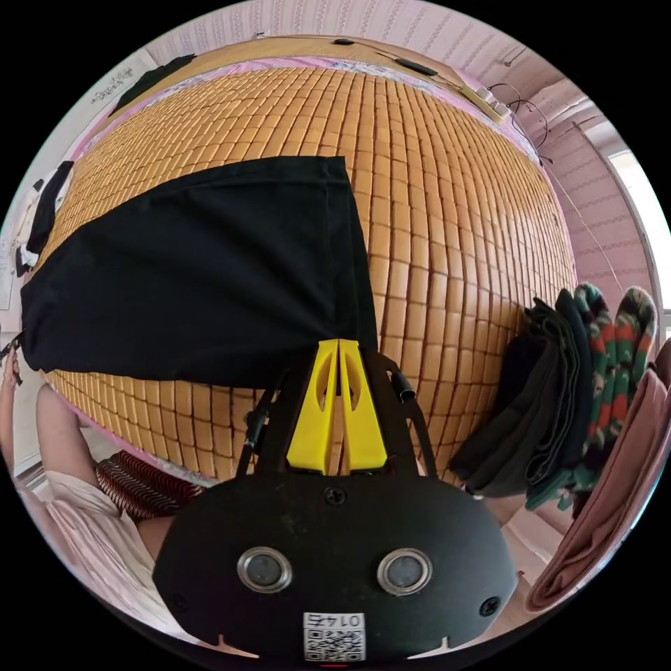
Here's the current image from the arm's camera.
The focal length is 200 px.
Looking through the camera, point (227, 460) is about 171 mm away.
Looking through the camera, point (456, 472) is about 178 mm away.
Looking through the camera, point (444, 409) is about 194 mm away.
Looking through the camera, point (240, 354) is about 165 mm away.
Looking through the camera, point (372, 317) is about 179 mm away.
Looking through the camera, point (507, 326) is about 204 mm away.
